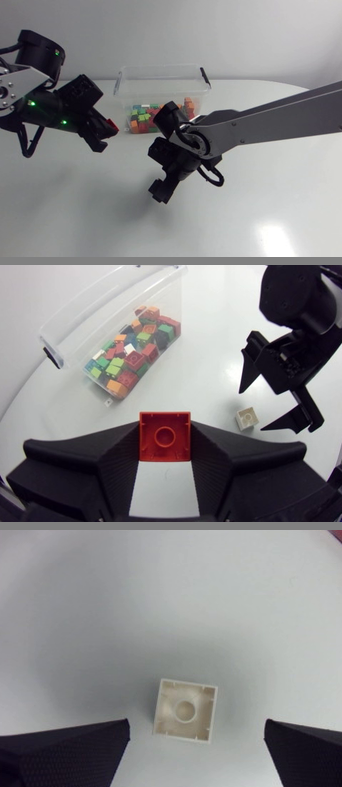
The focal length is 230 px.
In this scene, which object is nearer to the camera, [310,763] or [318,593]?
[310,763]

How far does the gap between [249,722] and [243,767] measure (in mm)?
30

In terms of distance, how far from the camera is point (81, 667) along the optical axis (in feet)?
0.51

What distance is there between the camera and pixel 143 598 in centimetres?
16.5

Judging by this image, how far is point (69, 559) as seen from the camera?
0.19 m

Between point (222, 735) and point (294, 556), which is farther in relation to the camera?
point (294, 556)

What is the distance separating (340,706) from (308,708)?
0.094 ft

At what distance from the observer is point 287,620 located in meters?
0.15

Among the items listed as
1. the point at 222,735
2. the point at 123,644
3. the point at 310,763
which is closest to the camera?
the point at 310,763

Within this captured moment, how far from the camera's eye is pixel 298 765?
0.07 m

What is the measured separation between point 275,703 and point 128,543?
0.583 feet

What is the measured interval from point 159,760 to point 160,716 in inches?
1.37

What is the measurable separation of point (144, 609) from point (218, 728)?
9.7cm

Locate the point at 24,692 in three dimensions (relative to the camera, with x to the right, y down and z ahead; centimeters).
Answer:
(-12.2, 2.6, 15.7)

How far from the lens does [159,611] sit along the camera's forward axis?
0.16 meters

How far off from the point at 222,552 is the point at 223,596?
4.4cm

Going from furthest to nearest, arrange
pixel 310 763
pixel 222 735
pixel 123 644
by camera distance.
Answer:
pixel 123 644
pixel 222 735
pixel 310 763

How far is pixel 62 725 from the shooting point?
0.15 metres

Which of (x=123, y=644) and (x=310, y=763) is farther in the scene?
(x=123, y=644)

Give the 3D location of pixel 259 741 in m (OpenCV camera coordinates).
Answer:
(0.056, 0.053, 0.129)

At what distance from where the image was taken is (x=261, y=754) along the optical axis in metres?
0.13

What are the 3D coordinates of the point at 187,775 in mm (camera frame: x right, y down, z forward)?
(9, 74, 129)

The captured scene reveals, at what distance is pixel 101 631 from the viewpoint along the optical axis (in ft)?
0.53
